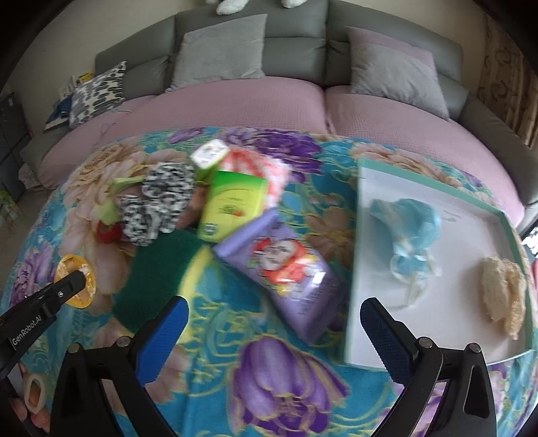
- After a vertical flip (top swapped with bottom), which half of the image would the green cloth @ (159,264) be in, left or right? Return JSON.
- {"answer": "left"}
- The green cloth @ (159,264) lands on which side, left or right, if the image is flipped side-to-side? Return JSON.
- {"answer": "right"}
